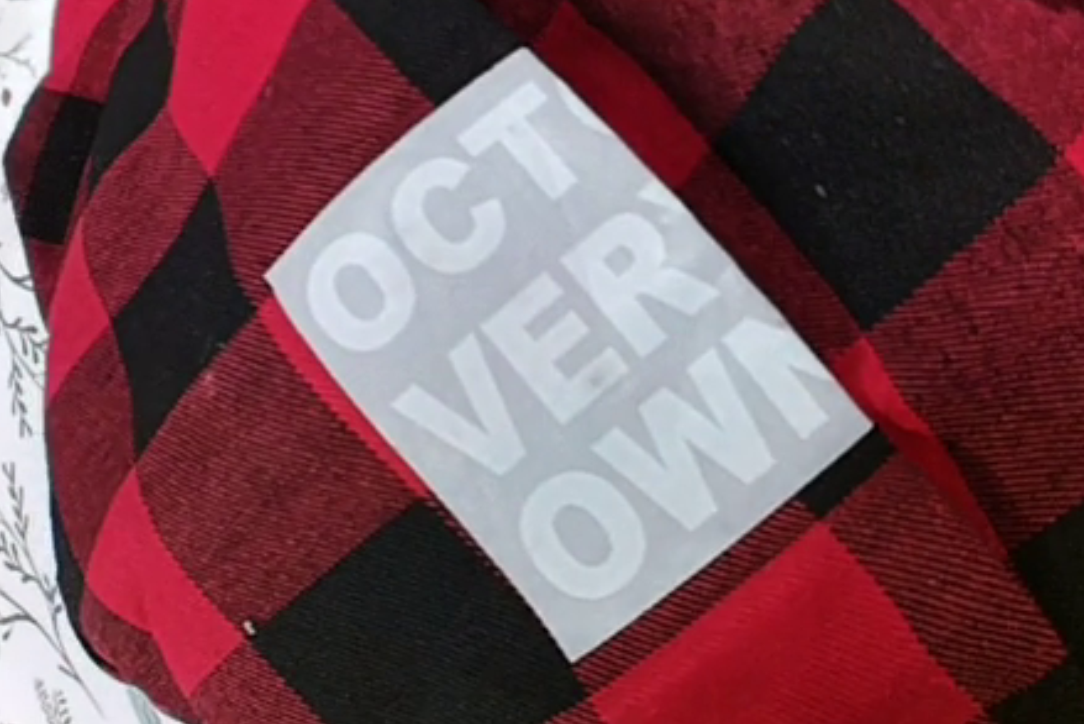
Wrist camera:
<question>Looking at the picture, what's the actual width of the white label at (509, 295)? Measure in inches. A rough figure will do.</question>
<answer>3 in</answer>
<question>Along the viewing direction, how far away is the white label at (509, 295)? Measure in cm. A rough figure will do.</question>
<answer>11 cm</answer>
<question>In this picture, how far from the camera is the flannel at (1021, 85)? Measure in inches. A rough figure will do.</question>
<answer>4 in</answer>
